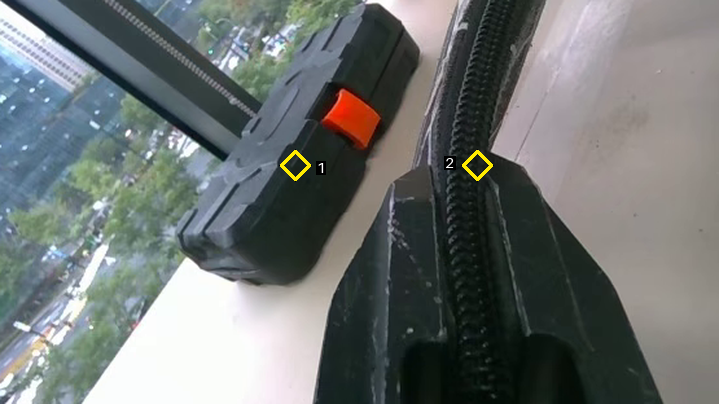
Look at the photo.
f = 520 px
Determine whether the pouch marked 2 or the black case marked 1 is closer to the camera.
The pouch.
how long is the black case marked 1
8.2 inches.
